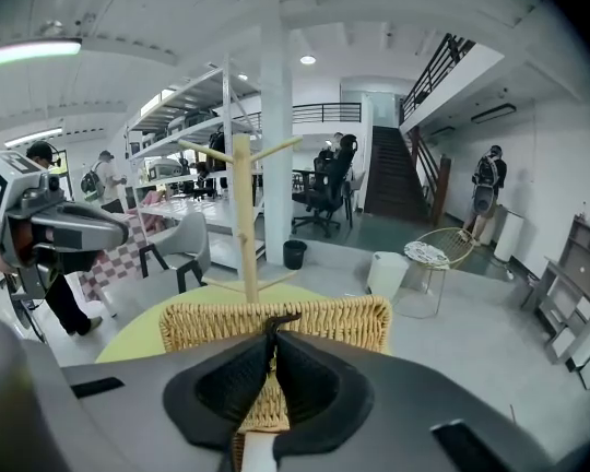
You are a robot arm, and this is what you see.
Of the spot at pixel (323, 97) and the spot at pixel (156, 175), the one nearer the lens is the spot at pixel (156, 175).
Of the spot at pixel (227, 130) and the spot at pixel (183, 127), the one farther from the camera is the spot at pixel (183, 127).
Measured from the camera, the farther of the spot at pixel (328, 207) and the spot at pixel (399, 299) is the spot at pixel (328, 207).
The distance from the camera to the spot at pixel (313, 262) is 6 feet.
